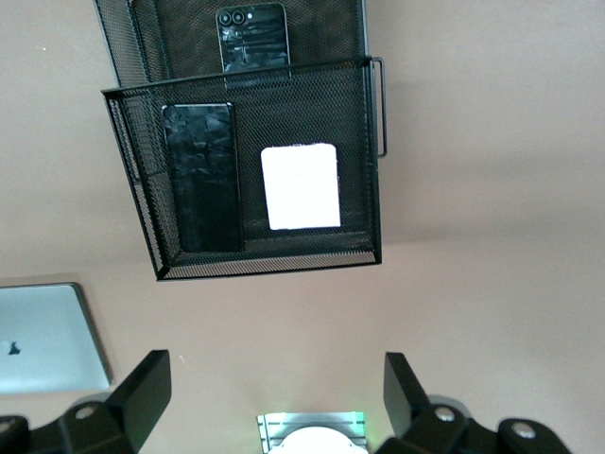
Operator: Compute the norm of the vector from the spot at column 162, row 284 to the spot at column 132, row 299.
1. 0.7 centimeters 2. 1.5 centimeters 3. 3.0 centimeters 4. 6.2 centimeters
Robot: 4. 6.2 centimeters
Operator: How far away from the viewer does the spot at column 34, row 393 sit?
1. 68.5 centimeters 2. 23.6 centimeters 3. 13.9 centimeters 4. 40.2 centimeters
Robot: 1. 68.5 centimeters
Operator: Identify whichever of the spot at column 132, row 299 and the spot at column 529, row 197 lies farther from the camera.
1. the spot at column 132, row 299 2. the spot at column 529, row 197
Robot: 1. the spot at column 132, row 299
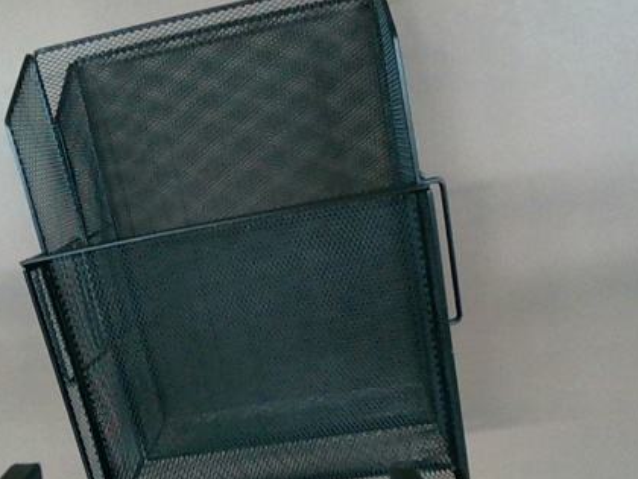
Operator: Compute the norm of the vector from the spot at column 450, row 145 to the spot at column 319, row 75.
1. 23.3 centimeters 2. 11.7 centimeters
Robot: 2. 11.7 centimeters
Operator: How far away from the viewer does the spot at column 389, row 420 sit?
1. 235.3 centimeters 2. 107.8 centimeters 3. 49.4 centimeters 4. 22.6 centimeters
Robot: 3. 49.4 centimeters
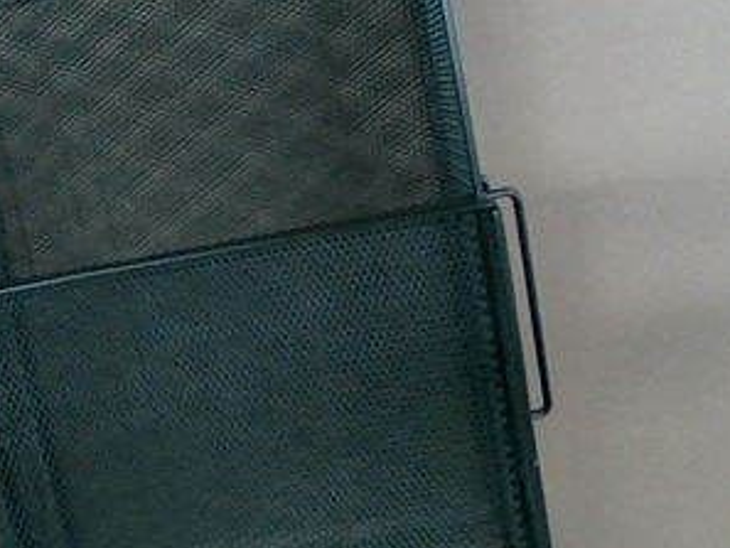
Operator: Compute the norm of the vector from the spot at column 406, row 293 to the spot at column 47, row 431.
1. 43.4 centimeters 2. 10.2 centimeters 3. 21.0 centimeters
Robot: 3. 21.0 centimeters
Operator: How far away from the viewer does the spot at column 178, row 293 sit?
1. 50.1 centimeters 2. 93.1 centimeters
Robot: 1. 50.1 centimeters
